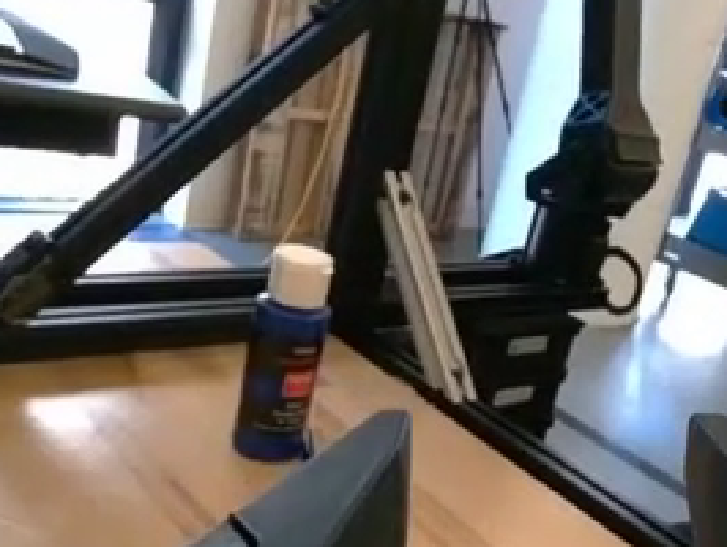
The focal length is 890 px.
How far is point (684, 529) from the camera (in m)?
0.444
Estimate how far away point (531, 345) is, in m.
0.714
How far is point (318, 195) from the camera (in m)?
3.493
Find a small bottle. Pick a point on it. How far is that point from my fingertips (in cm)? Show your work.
Where the fingertips would meet: pixel (546, 450), depth ≈ 11.0 cm
Small bottle: pixel (288, 329), depth ≈ 39.3 cm
Ahead = object depth - fingertip depth = 39.3 - 11.0 = 28.3 cm
Right of the fingertips ≈ -8.8 cm
Down from the fingertips ≈ -0.4 cm
Total distance = √(ahead² + right² + down²) = √(28.3² + (-8.8)² + (-0.4)²) = 29.6 cm
